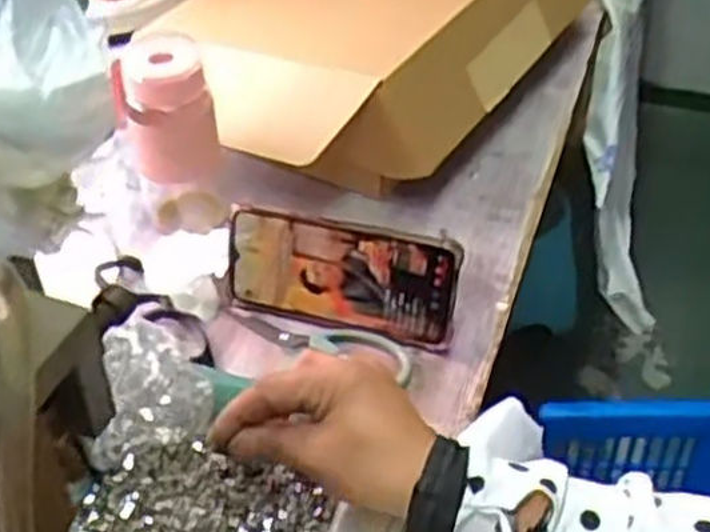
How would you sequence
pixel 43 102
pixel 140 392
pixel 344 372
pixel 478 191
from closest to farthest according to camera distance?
pixel 43 102 < pixel 344 372 < pixel 140 392 < pixel 478 191

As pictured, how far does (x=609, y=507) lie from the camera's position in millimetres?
437

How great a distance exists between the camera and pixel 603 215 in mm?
1060

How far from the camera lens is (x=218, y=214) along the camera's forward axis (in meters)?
0.814

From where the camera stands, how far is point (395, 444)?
446 mm

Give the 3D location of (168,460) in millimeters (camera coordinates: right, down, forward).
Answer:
(-99, 104, 504)

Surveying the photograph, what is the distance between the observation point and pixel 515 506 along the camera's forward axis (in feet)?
1.399

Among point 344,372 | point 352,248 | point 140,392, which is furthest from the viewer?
point 352,248

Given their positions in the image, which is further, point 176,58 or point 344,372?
point 176,58

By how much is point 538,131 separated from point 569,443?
38.3cm

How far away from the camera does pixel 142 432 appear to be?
19.93 inches

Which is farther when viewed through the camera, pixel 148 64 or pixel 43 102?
pixel 148 64

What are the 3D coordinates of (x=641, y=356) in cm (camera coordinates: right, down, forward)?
(50.8, 16.1, 169.5)

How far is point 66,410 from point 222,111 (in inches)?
24.01

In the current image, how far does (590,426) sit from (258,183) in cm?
50.2

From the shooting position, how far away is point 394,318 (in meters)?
0.670

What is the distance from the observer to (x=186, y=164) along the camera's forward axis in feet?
2.472

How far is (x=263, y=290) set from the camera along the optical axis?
702 millimetres

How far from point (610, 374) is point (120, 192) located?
45.00 inches

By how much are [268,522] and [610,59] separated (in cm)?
70.5

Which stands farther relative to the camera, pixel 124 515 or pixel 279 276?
pixel 279 276

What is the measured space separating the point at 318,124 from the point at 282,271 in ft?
0.680

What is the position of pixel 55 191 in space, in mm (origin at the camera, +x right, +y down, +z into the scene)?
(-61, -15, 193)
